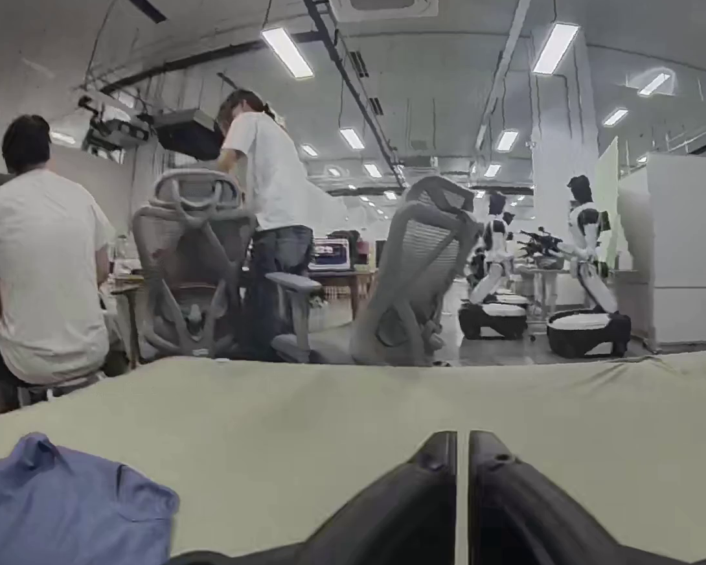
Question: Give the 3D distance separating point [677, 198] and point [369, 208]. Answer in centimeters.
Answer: It comes to 647.5 cm.

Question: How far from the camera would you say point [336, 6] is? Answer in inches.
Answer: Point [336, 6] sits about 114.3 in away.

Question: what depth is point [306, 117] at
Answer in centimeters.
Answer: Its depth is about 737.7 cm.

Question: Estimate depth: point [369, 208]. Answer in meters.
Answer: I'd estimate 8.144 m.

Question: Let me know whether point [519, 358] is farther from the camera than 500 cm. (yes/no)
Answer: No.

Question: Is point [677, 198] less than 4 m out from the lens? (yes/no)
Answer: Yes.

